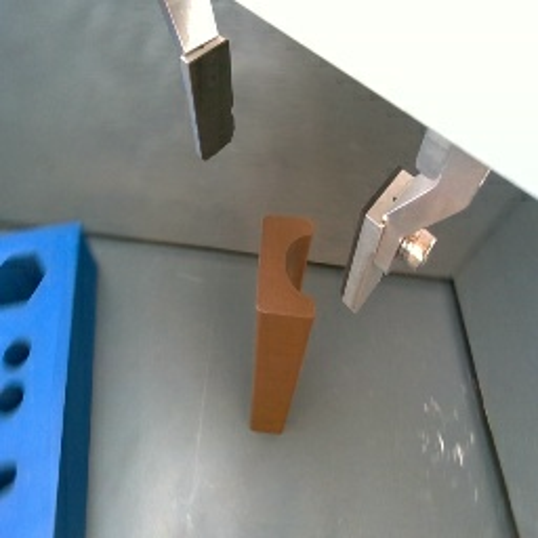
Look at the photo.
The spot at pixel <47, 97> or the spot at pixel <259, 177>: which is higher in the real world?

spot at pixel <47, 97>

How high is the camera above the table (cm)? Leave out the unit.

28.6

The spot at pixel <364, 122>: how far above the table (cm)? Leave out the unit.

9.1

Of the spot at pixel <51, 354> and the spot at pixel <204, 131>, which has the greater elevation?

spot at pixel <204, 131>

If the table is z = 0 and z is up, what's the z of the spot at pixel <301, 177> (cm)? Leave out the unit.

5.7

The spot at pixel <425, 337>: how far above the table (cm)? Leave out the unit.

0.0

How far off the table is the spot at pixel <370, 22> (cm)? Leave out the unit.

24.9

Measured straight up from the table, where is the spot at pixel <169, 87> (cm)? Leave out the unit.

9.6

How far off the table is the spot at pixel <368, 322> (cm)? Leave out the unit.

0.0

